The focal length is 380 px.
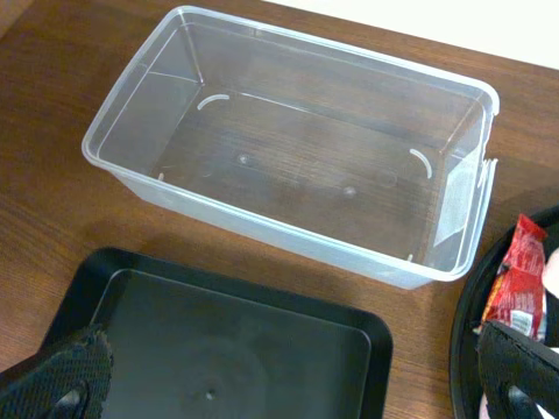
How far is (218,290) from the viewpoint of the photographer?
0.351m

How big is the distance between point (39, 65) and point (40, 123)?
9.1 centimetres

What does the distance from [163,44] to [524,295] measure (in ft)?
1.324

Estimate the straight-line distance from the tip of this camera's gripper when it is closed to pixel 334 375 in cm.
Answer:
25.4

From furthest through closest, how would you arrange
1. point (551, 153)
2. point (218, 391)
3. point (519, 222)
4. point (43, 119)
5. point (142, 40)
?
point (142, 40) > point (43, 119) > point (551, 153) > point (519, 222) > point (218, 391)

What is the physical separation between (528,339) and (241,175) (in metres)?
0.346

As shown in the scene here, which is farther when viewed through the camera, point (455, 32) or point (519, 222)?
point (455, 32)

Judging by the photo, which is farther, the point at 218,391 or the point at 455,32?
the point at 455,32

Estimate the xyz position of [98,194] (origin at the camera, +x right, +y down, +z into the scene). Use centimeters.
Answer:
(-18.8, -1.5, 40.1)

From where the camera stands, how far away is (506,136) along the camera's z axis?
414 mm

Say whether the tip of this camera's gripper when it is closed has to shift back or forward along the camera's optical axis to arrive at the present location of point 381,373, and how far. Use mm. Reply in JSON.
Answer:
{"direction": "forward", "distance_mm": 207}

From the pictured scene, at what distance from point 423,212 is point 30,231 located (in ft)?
1.300

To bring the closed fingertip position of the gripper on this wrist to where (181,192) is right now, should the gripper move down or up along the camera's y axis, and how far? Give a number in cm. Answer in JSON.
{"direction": "up", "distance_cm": 4.7}

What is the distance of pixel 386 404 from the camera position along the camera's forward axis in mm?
312

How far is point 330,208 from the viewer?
0.384 meters

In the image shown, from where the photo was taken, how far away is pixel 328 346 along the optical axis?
0.329 metres

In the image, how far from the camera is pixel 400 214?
0.379 meters

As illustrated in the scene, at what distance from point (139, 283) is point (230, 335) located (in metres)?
0.100

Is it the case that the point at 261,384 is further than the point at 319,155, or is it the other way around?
the point at 319,155

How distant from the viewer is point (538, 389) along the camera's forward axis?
0.070 metres

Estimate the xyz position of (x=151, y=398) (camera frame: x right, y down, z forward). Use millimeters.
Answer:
(-106, 159, 319)

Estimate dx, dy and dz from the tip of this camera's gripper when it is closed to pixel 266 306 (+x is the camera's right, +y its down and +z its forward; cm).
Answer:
(-1.5, 5.5, 25.0)

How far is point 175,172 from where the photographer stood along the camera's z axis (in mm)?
408

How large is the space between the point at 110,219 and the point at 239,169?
0.140 meters

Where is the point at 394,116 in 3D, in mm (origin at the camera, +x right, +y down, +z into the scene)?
(123, -99, 398)

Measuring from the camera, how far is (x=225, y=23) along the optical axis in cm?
36.6

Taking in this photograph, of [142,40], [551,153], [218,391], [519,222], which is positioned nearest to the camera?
[218,391]
